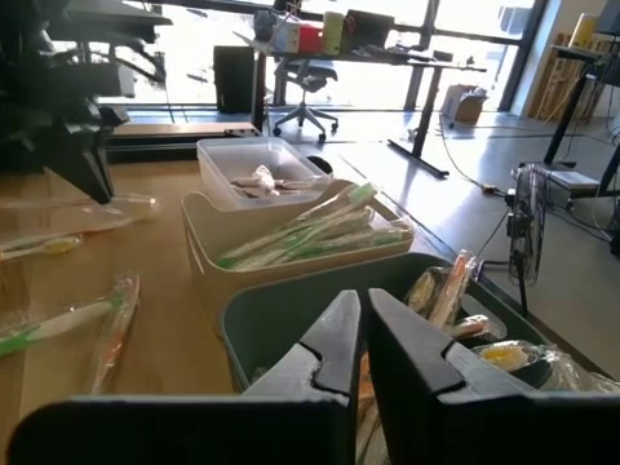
Q: Let me know the depth of the surface at x=41, y=134.
A: 40.4 cm
Q: how far away is the surface at x=398, y=425 from the camera in this shot
A: 7.6 cm
Q: Give me the direct distance from the surface at x=433, y=297 to the surface at x=364, y=226.
A: 11.8 cm
